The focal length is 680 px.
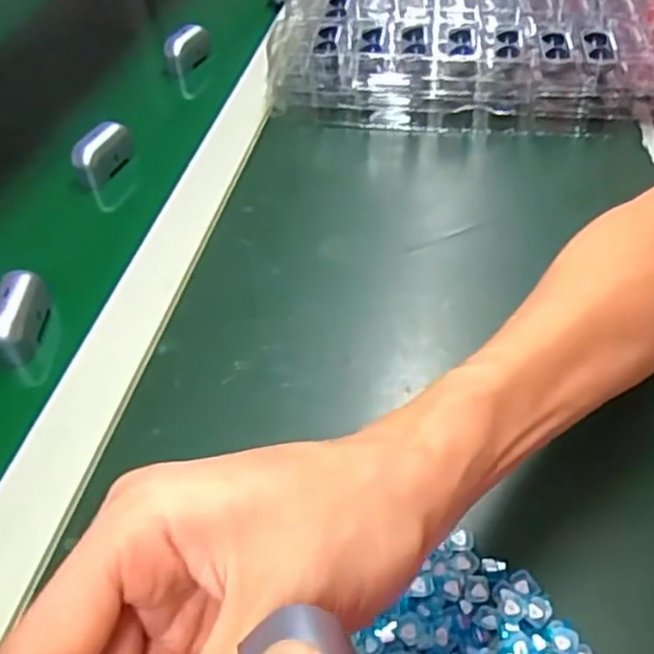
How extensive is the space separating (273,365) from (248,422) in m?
0.04

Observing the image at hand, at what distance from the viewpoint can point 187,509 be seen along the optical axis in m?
0.17

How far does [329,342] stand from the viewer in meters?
0.41

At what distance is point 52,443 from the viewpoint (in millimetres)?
356

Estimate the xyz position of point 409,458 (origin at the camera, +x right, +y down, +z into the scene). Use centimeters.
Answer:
(2.4, 3.8, 19.5)

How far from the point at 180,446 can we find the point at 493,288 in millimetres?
218

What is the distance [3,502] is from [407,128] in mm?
418

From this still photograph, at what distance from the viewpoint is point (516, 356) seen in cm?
24.2

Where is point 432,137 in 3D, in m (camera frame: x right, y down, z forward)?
(0.089, -0.161, 0.580)

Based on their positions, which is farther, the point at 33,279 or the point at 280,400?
the point at 33,279

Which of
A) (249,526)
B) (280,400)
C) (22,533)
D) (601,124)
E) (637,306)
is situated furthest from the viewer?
(601,124)

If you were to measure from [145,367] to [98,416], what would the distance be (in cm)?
4.1

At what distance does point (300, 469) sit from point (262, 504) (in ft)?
0.05

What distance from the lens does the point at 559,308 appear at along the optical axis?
0.897 feet

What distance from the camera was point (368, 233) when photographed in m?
0.49

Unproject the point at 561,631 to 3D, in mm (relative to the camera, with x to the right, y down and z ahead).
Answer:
(97, 126, 277)

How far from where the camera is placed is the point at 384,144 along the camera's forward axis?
58.0 centimetres

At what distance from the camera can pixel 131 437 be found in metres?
0.36

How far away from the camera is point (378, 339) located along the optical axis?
0.41 m

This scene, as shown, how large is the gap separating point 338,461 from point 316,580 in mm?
35

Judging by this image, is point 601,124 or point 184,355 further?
point 601,124

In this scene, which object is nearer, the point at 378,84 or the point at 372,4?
the point at 378,84

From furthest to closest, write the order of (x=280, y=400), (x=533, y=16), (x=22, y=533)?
(x=533, y=16) > (x=280, y=400) > (x=22, y=533)
